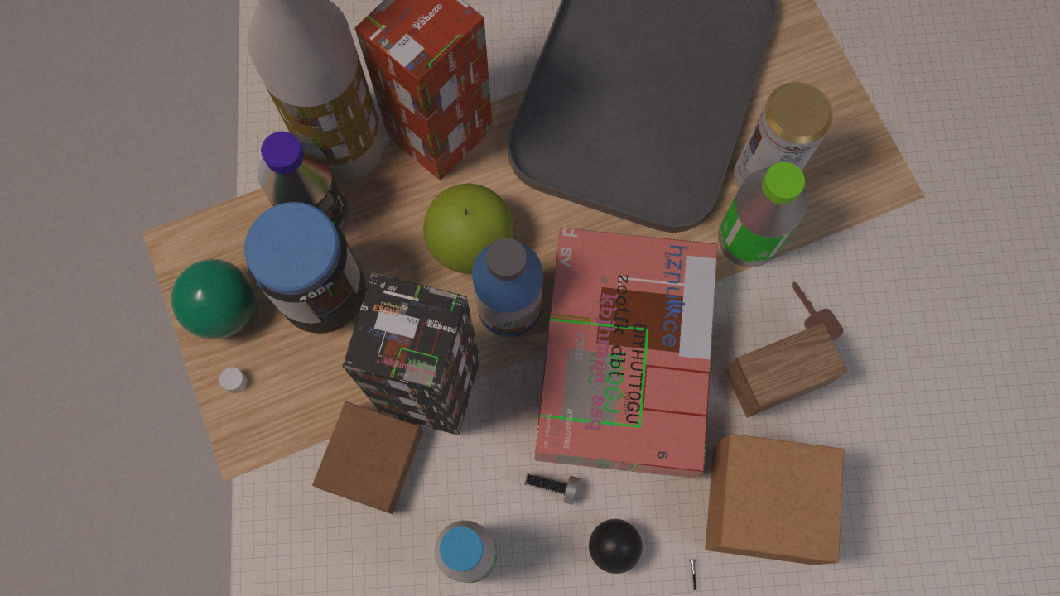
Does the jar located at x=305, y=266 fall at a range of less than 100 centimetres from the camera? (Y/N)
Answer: Y
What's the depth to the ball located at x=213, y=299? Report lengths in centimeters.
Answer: 81.3 centimetres
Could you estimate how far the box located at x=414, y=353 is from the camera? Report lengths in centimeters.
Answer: 66.4 centimetres
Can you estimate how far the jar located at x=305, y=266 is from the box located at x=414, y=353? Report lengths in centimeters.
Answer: 14.4 centimetres
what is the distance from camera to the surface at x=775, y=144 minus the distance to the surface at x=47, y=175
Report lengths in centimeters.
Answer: -110.8 centimetres
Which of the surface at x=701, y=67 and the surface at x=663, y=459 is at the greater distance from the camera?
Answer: the surface at x=701, y=67
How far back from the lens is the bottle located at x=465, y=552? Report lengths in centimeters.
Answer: 69.8 centimetres
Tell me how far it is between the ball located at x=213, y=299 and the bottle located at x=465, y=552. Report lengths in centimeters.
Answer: 29.8 centimetres
